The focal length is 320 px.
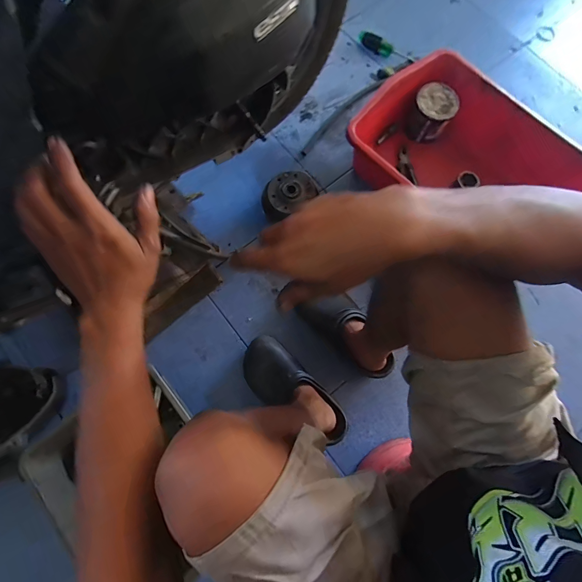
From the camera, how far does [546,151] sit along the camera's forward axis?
727mm

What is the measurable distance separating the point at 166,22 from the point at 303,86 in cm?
47.2

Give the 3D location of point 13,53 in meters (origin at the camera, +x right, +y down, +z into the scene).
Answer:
(-0.222, -0.190, 0.253)

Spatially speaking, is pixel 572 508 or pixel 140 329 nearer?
pixel 572 508

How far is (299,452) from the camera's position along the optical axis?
287 millimetres

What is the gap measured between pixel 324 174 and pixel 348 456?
0.690 metres

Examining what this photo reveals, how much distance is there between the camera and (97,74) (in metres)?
0.324

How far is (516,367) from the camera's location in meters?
0.293

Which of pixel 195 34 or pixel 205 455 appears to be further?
pixel 195 34

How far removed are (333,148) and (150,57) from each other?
0.613m

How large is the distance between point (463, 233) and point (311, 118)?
80.9 cm

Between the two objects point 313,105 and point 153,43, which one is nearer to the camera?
point 153,43

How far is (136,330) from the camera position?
298 mm

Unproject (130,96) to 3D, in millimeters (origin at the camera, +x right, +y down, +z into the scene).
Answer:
(-174, -211, 343)

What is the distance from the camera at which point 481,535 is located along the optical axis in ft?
0.754

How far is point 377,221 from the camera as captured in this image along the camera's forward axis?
0.700 feet

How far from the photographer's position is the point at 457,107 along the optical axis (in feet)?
2.534

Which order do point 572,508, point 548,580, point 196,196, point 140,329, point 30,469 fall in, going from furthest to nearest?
point 196,196 → point 30,469 → point 140,329 → point 572,508 → point 548,580

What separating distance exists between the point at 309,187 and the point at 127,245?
54.7cm

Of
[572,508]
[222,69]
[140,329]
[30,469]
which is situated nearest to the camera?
[572,508]

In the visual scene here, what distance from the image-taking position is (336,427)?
24.98 inches

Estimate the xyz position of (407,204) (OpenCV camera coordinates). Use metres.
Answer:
(0.079, -0.059, 0.215)

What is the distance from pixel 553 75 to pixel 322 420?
46.19 inches
